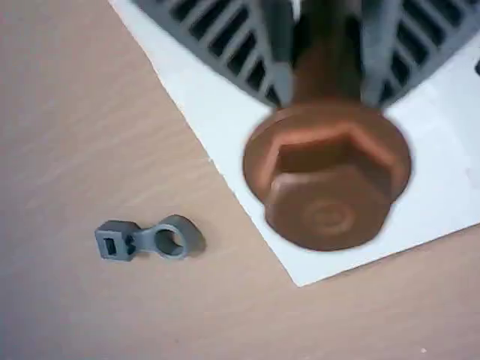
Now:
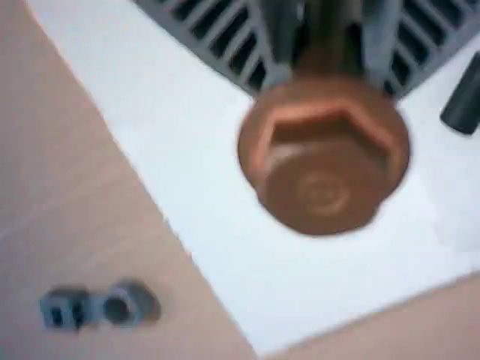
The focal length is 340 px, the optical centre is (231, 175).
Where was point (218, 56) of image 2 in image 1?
on the gripper
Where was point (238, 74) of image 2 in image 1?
on the gripper
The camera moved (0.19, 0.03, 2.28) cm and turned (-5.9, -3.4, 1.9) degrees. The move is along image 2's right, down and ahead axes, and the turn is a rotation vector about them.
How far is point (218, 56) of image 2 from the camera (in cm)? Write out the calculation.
Same point in image 1: it moves with the camera, so can't triangulate
Depth by eye ~ 7.0 cm
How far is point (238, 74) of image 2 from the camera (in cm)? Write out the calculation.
Same point in image 1: it moves with the camera, so can't triangulate
Depth by eye ~ 7.5 cm
